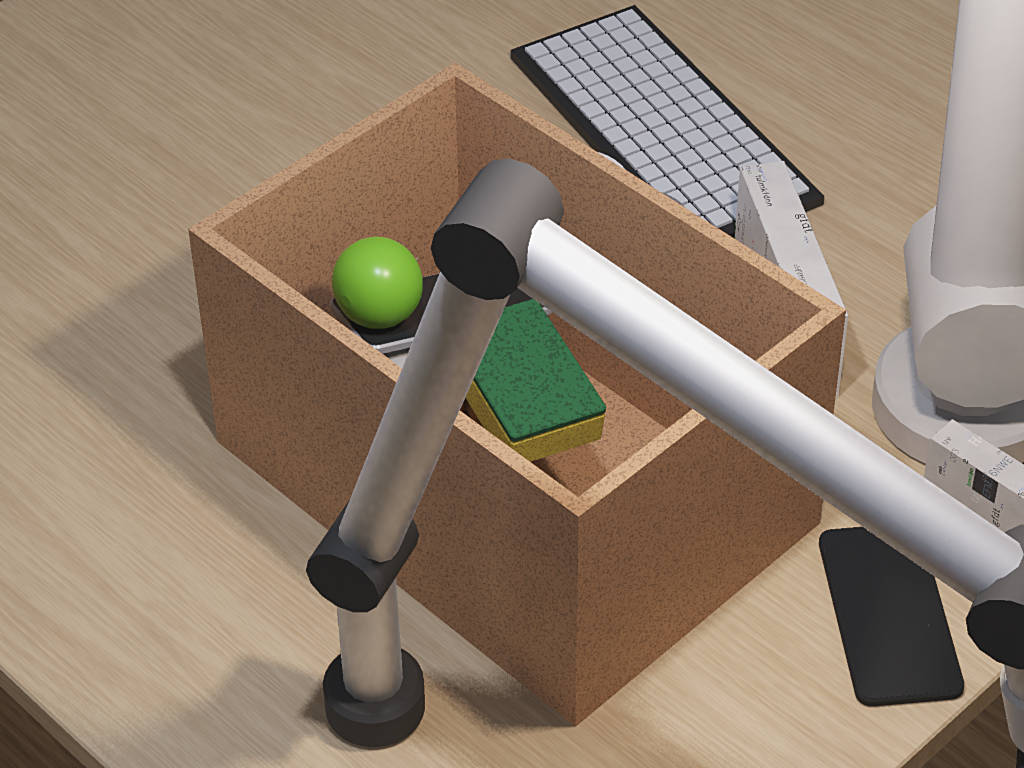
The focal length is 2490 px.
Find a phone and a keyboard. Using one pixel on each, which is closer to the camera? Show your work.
Phone: at (889, 621), depth ≈ 176.3 cm
Keyboard: at (653, 112), depth ≈ 214.2 cm
Compare the depths: 176.3 < 214.2
Closer: phone
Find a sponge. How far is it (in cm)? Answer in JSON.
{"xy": [534, 387], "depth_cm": 174.8}
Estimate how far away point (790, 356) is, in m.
1.66
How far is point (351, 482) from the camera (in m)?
1.77
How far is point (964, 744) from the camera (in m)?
2.70
